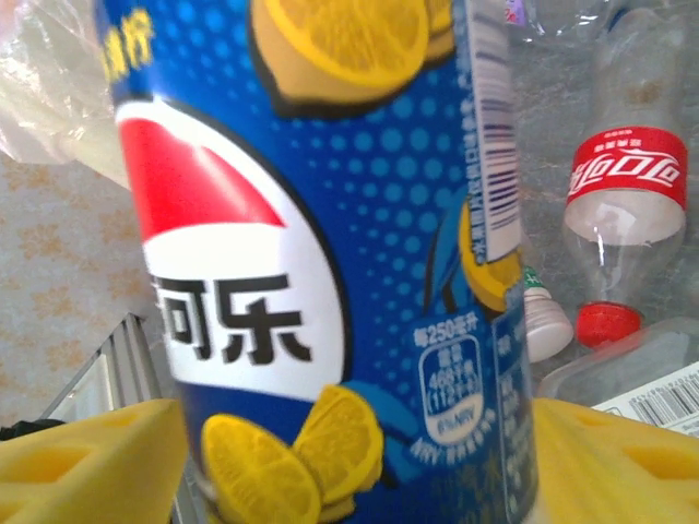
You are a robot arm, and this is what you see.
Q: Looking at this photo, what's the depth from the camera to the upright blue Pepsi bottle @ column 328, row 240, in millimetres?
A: 58 mm
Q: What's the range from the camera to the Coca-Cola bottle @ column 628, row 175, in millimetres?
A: 235 mm
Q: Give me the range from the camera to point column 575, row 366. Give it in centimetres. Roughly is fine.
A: 21 cm
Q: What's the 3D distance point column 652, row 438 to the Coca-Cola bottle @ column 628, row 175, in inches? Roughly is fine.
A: 8 in
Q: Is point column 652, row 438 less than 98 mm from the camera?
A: Yes
